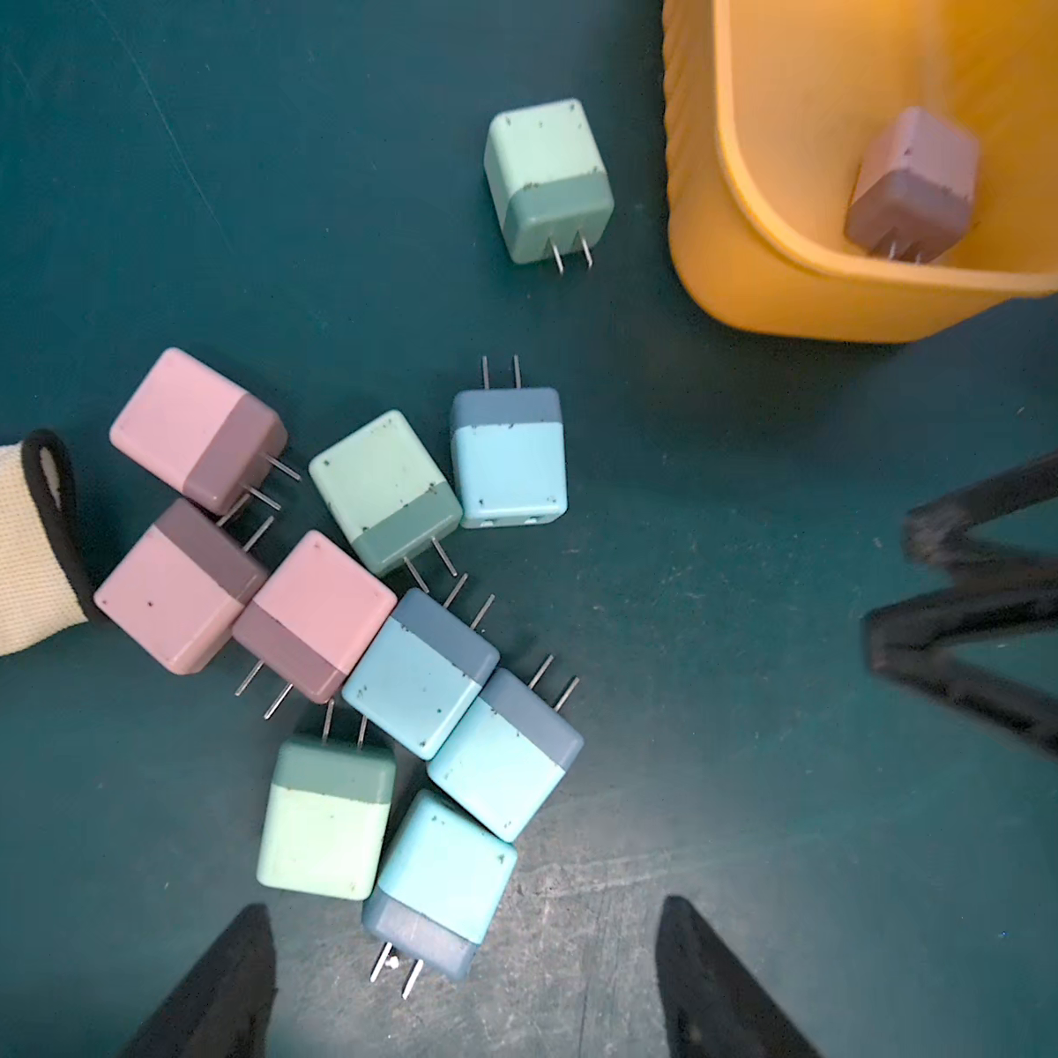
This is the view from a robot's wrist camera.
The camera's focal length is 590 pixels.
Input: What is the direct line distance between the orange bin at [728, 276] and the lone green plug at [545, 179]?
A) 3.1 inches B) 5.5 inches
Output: A) 3.1 inches
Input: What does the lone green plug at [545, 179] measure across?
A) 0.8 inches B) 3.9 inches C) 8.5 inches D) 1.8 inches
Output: D) 1.8 inches
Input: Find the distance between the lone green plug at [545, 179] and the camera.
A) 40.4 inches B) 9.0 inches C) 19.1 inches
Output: B) 9.0 inches
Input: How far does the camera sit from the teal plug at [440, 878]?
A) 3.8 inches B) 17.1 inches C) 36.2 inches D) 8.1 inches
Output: D) 8.1 inches
